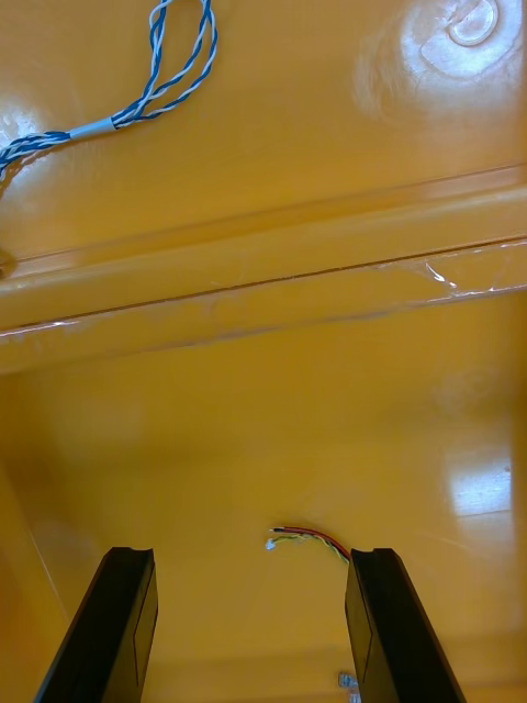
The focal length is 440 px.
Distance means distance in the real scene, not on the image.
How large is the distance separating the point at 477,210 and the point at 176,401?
0.156 meters

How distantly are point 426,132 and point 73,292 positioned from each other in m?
0.153

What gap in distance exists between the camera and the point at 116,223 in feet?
0.634

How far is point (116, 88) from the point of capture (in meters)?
0.175

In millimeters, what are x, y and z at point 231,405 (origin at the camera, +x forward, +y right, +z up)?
(220, -12, -28)

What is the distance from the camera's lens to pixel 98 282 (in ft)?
0.453

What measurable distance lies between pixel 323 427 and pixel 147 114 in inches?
6.48

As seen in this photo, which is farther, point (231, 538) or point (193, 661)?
point (193, 661)

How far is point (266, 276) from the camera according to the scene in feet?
0.442

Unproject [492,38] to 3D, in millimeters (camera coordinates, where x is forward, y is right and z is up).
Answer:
(166, 92, 121)

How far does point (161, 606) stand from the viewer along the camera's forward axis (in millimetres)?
268

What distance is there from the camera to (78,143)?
0.600 feet

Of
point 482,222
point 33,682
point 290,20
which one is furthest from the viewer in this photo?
point 33,682

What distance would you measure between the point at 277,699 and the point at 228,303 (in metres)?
0.293

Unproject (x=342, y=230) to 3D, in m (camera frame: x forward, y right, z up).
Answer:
(0.130, 0.026, 0.036)

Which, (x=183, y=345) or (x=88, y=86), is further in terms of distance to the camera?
(x=88, y=86)

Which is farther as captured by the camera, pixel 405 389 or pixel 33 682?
pixel 33 682

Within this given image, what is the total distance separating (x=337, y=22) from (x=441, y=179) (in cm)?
7.4

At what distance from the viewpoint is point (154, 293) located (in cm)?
13.8

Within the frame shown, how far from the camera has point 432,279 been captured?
132 millimetres

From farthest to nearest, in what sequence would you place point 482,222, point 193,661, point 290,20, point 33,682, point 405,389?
1. point 193,661
2. point 33,682
3. point 405,389
4. point 290,20
5. point 482,222

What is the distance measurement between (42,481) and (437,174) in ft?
0.829

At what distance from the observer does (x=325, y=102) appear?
0.573ft
